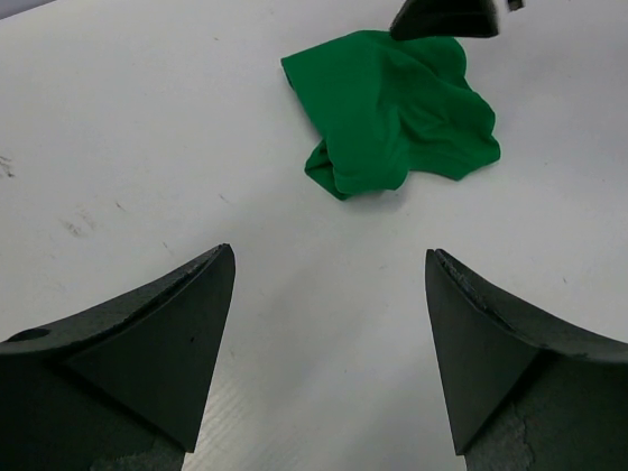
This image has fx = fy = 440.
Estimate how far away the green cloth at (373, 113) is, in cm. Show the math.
Actual size ≈ 16.8 cm
Edge pixels: (315, 126), (474, 91)
Apparent size = √((474 - 315)² + (126 - 91)²) = 163 px
Depth = focal length × actual size / apparent size = 440 × 16.8 / 163 = 45.3 cm
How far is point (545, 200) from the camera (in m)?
0.458
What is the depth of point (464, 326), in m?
0.104
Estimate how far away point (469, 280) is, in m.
0.111
